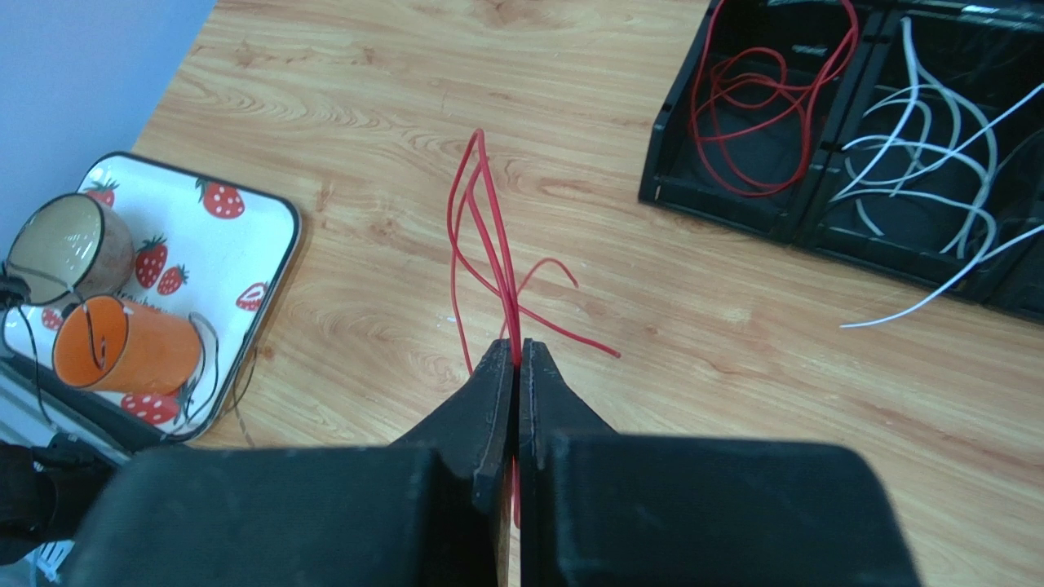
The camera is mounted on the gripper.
Input: If the camera pans left, does the mug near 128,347 leave the frame earlier or later than whatever is at the centre right now?
Output: later
Input: If the two vertical halves of the frame changed places, would the part of the matte black organiser near 976,41 be found to the left of the centre line?
Output: yes
